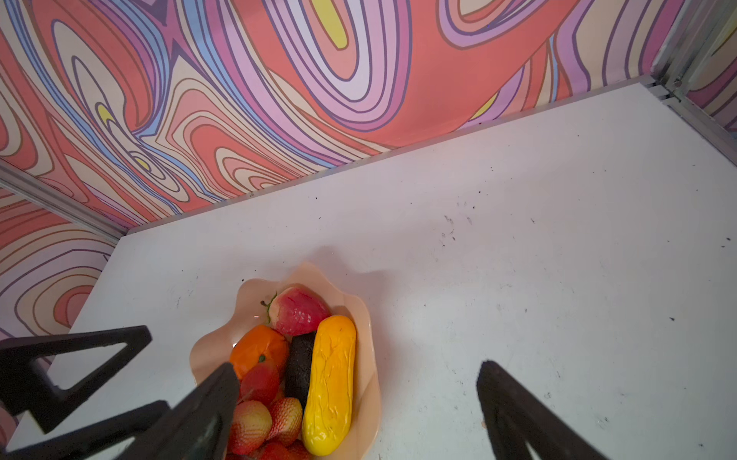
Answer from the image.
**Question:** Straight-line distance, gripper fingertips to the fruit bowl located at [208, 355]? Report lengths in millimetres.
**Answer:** ~323 millimetres.

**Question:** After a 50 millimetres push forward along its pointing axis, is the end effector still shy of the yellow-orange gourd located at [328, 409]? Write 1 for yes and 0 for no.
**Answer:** 1

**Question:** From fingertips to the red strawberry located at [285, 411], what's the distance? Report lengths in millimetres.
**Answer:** ~206 millimetres.

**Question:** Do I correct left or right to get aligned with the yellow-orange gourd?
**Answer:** Left.

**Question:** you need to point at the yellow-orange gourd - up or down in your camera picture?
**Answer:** Down.

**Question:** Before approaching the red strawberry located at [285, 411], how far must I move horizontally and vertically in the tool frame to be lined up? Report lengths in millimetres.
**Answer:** Left 65 millimetres, then down 174 millimetres.

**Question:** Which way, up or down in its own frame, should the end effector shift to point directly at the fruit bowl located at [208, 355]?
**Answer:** Down.

